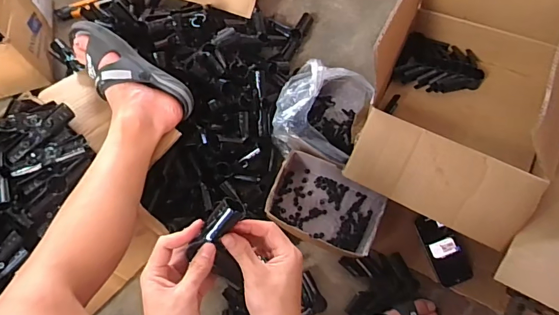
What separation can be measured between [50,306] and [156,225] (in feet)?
0.832

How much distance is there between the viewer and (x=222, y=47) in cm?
84.0

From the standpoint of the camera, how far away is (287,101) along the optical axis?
2.662ft

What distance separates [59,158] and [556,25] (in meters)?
0.883

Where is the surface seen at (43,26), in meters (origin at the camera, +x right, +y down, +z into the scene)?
(-0.522, -0.289, 0.900)

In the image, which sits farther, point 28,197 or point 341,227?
point 341,227

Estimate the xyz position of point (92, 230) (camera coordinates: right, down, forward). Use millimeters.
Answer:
(-276, 108, 597)

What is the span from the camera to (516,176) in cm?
66.1

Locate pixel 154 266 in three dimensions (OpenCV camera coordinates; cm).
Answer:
(-13.7, 12.0, 44.3)

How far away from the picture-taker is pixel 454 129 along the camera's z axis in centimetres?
89.9

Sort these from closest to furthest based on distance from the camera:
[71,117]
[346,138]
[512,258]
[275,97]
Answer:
[512,258], [71,117], [275,97], [346,138]

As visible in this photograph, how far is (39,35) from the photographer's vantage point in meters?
0.872

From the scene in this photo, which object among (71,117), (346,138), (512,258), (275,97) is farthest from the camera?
(346,138)

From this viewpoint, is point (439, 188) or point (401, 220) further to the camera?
point (401, 220)

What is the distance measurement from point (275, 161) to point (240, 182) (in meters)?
0.088

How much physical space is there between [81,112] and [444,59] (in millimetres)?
727

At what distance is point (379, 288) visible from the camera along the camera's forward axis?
78.2 centimetres

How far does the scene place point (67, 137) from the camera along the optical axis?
2.330 feet

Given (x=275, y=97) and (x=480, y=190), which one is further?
(x=275, y=97)

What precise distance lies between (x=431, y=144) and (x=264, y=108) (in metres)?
0.326

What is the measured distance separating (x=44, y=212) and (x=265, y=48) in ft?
1.884

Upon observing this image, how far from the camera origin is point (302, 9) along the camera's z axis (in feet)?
3.306

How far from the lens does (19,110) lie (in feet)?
2.491
